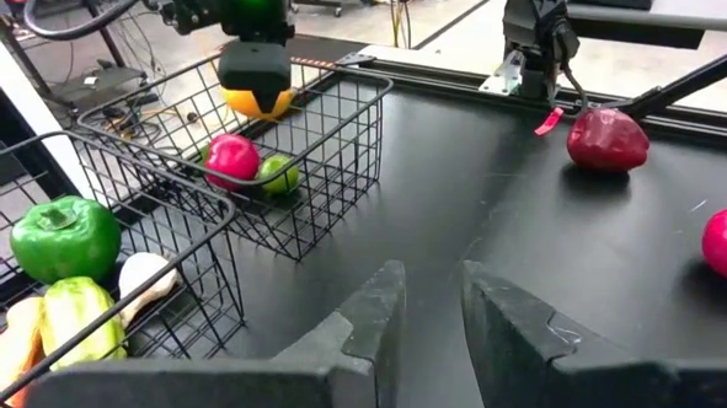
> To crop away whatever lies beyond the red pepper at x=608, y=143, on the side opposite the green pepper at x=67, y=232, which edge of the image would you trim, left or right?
right
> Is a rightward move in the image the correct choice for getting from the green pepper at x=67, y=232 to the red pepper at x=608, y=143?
yes
